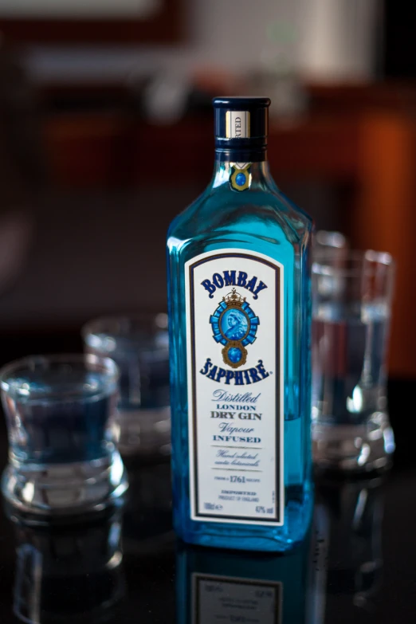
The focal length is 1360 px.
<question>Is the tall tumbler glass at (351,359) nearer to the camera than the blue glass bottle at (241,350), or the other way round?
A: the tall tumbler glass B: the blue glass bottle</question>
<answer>B: the blue glass bottle</answer>
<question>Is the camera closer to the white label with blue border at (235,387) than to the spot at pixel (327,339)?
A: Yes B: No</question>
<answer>A: Yes</answer>
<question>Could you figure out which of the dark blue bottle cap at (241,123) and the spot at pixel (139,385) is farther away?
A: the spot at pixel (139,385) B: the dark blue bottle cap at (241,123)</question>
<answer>A: the spot at pixel (139,385)</answer>
